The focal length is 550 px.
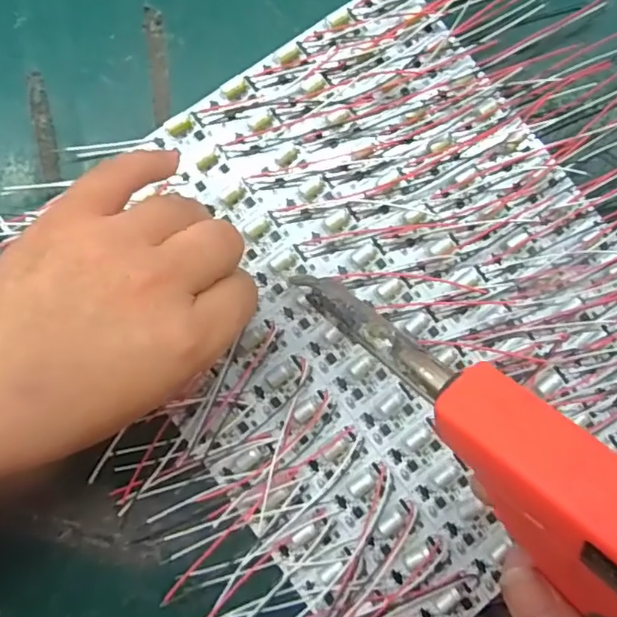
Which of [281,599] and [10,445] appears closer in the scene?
[10,445]

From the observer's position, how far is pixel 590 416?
0.281 metres

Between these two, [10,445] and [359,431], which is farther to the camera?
[359,431]

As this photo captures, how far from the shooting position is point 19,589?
0.287 meters

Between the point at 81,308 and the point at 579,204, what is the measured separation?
9.78 inches

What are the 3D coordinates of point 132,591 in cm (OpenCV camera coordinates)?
(-8.1, 13.2, 28.7)

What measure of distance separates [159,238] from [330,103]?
13.2 centimetres

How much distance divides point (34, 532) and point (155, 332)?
0.147 metres

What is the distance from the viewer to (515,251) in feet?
0.936

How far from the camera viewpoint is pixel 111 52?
298 millimetres

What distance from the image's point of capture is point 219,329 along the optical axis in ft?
0.714

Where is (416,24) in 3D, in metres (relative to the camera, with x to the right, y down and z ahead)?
(0.062, -0.162, 0.293)

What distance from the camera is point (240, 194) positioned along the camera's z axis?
0.289 m

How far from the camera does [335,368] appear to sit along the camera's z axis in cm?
28.6

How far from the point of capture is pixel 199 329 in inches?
8.26

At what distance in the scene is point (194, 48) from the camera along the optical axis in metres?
0.297

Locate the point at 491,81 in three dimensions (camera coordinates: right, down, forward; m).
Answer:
(0.104, -0.129, 0.291)

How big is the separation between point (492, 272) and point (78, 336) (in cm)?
19.8

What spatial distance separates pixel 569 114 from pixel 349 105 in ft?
0.413

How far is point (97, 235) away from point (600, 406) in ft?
0.826
